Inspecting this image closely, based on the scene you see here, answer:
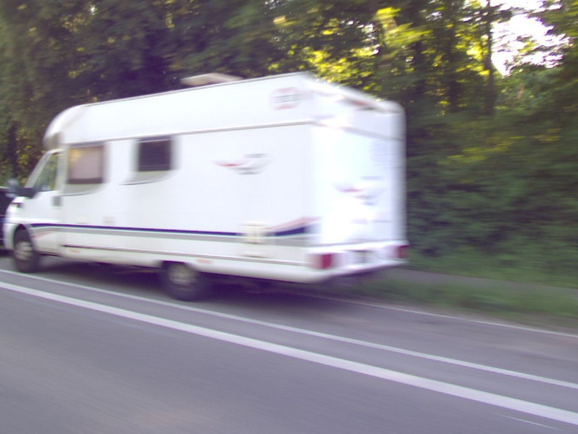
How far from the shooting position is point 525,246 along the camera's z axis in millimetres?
11839

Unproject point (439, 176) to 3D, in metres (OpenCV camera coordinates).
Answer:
(3.19, -0.86, 13.11)

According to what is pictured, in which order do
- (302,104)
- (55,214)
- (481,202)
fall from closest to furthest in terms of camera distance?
(302,104) → (55,214) → (481,202)

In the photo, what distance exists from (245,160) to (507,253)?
6.64 metres

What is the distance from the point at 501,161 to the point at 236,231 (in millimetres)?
7843

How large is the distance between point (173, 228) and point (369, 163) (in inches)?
101

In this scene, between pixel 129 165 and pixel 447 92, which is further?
pixel 447 92

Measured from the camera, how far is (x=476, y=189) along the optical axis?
43.3 feet

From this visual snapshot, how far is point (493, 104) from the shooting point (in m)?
14.2

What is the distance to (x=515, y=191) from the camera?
39.0ft

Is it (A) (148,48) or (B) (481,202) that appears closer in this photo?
(B) (481,202)

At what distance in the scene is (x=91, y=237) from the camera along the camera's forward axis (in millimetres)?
8389

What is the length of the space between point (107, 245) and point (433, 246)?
269 inches

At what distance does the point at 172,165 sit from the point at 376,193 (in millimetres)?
2597

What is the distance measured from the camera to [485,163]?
1260 centimetres

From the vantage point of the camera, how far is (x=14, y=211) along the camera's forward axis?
32.2ft

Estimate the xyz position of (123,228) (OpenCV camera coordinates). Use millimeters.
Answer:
(-2280, 160, 8040)

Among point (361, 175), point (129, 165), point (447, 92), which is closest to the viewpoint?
point (361, 175)

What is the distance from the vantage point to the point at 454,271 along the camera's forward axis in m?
11.5

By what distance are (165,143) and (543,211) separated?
7697 mm

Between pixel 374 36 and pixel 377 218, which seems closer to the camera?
pixel 377 218

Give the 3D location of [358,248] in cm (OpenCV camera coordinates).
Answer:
(79, 34, 708)

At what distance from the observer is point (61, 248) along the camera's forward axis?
878 centimetres
